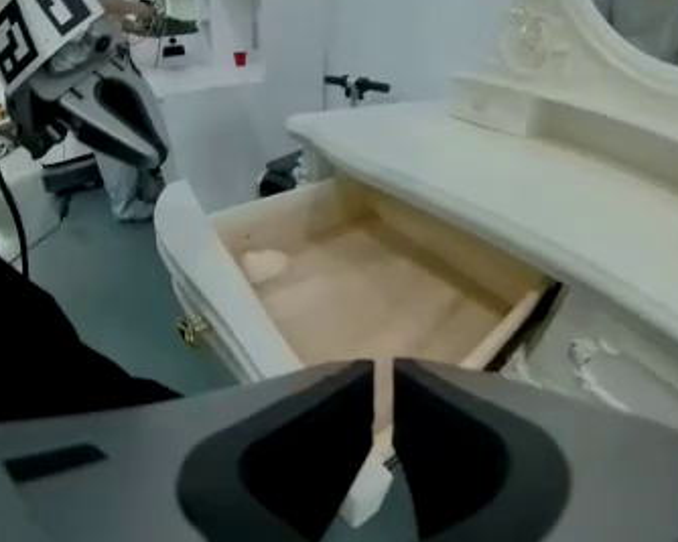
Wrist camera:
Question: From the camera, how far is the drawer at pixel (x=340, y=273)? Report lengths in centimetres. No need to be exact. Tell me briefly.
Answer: The drawer at pixel (x=340, y=273) lies at roughly 40 cm from the camera.

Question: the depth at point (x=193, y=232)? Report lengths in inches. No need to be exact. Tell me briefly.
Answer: Point (x=193, y=232) appears at a camera distance of 12 in.

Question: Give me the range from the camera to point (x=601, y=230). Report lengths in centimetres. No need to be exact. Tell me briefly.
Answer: Point (x=601, y=230) lies at roughly 23 cm from the camera.

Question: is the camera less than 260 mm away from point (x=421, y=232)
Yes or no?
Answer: no

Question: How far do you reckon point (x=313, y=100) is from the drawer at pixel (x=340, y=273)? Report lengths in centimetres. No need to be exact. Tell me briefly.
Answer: The actual distance between point (x=313, y=100) and the drawer at pixel (x=340, y=273) is close to 92 cm.

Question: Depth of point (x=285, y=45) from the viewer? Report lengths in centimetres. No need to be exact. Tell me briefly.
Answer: Point (x=285, y=45) is at a depth of 87 cm.

